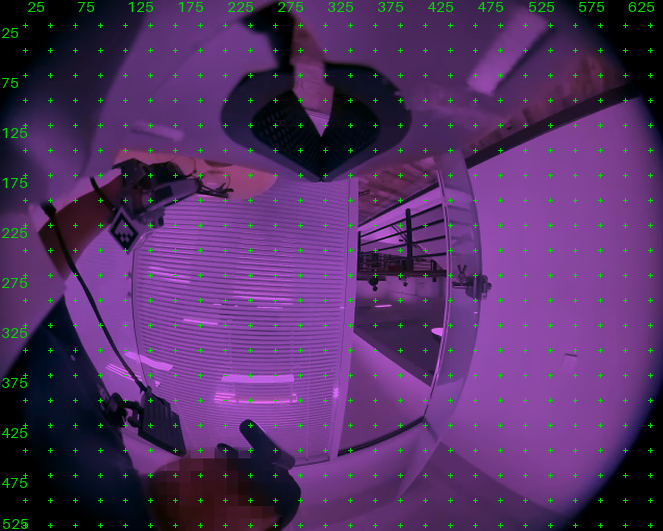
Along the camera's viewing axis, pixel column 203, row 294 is 2.0 ft out.
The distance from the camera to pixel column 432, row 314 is 12.2 ft.
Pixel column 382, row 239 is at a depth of 8.9 ft.
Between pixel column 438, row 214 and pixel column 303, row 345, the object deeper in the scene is pixel column 438, row 214.
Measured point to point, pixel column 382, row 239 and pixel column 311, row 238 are 7.4 ft apart.
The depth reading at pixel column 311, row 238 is 2.4 ft.
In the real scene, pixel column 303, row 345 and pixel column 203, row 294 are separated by 1.7 ft, point to point.
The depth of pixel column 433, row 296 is 12.4 ft.
